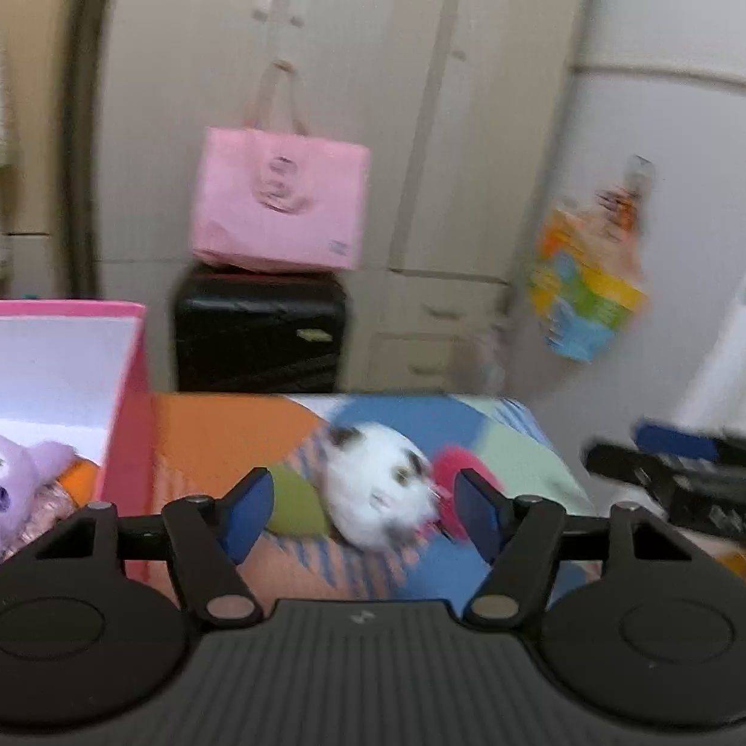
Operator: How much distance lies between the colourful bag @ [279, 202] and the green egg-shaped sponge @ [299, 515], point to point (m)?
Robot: 0.684 metres
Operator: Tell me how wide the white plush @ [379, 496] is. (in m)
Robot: 0.066 metres
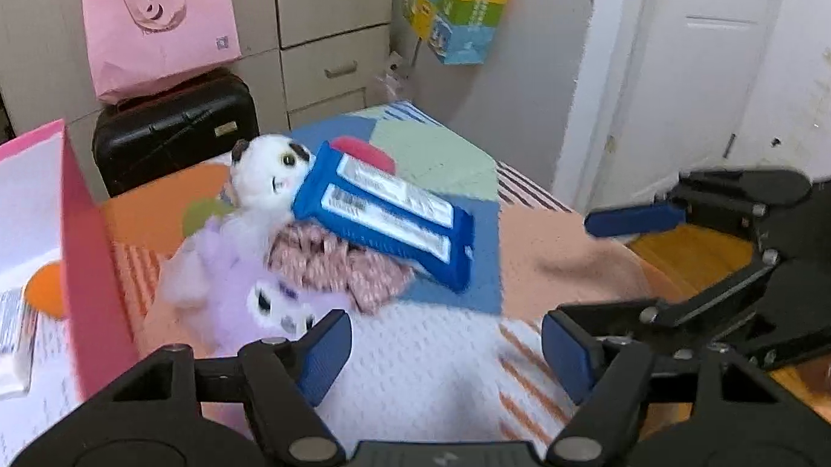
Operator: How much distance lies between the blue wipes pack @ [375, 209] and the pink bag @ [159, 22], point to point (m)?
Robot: 0.746 metres
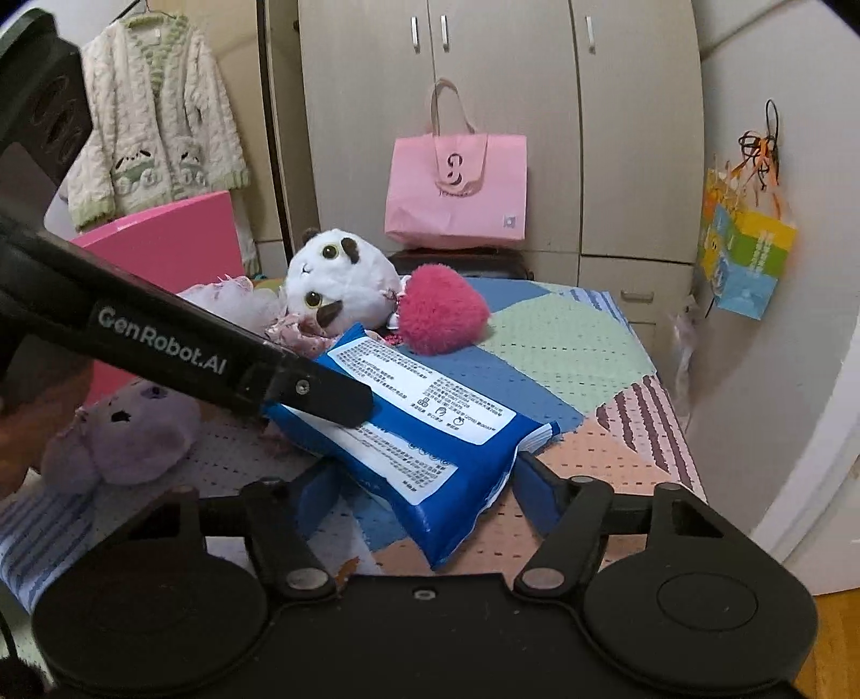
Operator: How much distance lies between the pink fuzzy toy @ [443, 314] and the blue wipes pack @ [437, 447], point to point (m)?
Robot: 0.114 metres
